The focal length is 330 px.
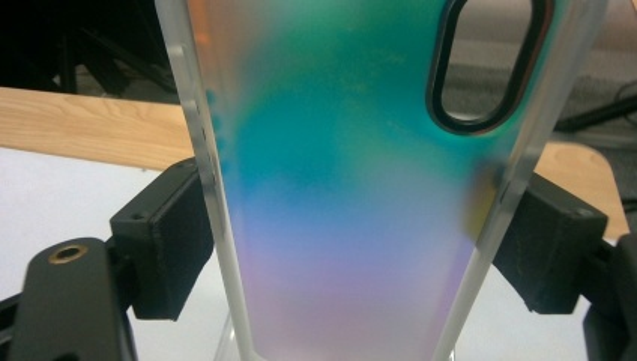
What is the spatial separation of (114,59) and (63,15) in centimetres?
21.3

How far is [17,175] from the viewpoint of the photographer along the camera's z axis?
31.9cm

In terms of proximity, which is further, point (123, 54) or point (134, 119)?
point (123, 54)

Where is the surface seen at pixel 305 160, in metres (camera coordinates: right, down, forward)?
(-0.003, -0.005, 0.075)

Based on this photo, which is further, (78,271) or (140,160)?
(140,160)

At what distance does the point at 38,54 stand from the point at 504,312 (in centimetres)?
163.2

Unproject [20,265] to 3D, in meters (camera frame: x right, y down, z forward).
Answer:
(-0.241, 0.069, 0.263)

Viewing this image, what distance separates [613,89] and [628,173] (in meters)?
0.380

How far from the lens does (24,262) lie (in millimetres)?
264

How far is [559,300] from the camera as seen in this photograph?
0.252 ft

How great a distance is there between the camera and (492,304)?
0.691 ft

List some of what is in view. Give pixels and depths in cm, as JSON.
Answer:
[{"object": "translucent phone case", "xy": [353, 187], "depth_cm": 7.8}]

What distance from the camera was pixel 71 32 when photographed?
122.6 centimetres

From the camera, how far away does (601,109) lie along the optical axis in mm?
1125

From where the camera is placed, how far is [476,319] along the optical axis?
0.679ft

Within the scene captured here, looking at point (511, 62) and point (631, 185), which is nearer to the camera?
point (631, 185)

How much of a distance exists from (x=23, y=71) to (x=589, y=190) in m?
1.630

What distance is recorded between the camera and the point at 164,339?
0.219 metres
